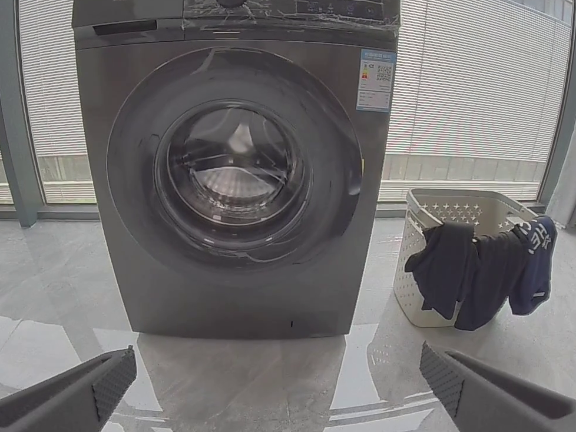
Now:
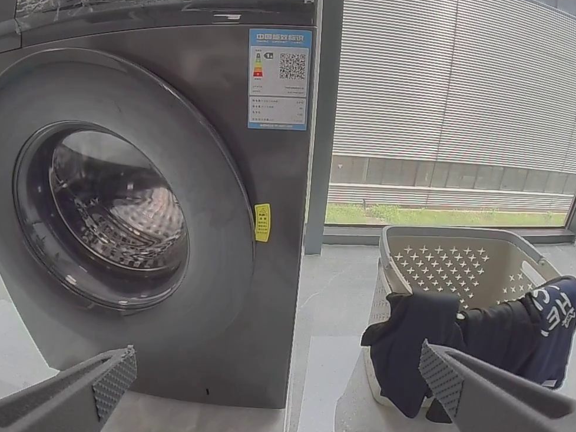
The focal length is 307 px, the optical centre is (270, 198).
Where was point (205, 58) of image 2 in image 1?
[331, 64]
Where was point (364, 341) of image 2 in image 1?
[405, 270]
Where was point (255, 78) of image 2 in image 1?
[362, 79]
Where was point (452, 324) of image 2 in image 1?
[471, 245]
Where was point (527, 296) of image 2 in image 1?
[515, 227]
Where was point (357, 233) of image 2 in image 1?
hidden
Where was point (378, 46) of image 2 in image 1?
hidden
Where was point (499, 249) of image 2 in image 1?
[489, 205]
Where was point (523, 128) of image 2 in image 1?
[498, 116]
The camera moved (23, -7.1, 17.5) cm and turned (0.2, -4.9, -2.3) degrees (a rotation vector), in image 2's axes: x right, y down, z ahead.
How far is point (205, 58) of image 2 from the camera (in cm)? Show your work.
Same point in image 1: (331, 64)
Lens distortion: too large to triangulate
Estimated depth ~ 31.1 cm
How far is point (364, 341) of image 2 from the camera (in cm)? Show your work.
Same point in image 1: (405, 270)
Lens distortion: too large to triangulate
Estimated depth ~ 53.0 cm
